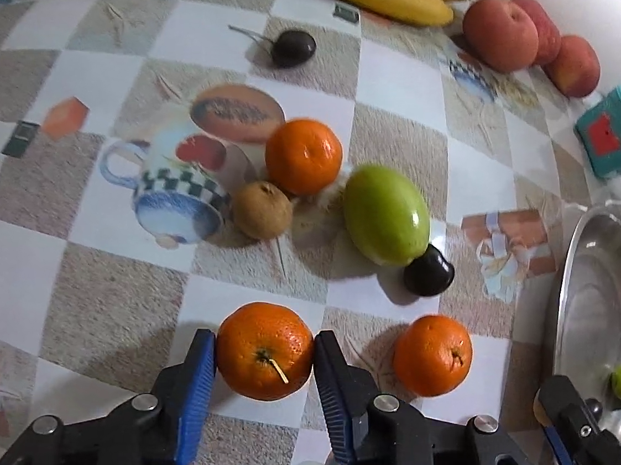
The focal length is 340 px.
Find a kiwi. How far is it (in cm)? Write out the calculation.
Location: (262, 210)
Endpoints: (242, 187), (280, 235)
Size in the image = √((280 - 242)² + (235 - 187)²) = 61 px
Real size ≈ 2.6 cm
Distance = focal length · real size / size in the image = 340 · 2.6 / 61 = 14.5 cm
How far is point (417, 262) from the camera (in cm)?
15.0
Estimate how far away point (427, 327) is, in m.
0.136
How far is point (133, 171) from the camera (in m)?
0.161
